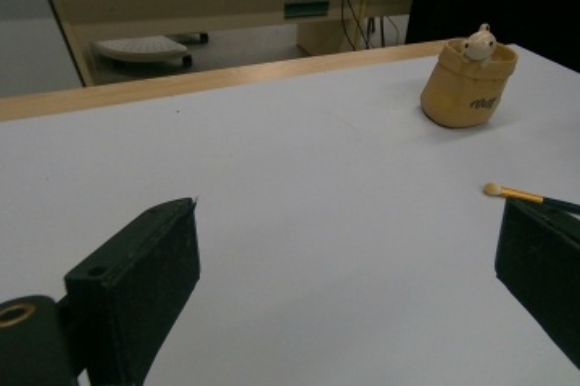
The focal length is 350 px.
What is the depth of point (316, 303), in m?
0.222
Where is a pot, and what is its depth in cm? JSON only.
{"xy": [468, 86], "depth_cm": 35.7}
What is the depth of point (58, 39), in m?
1.148
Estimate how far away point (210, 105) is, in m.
0.389
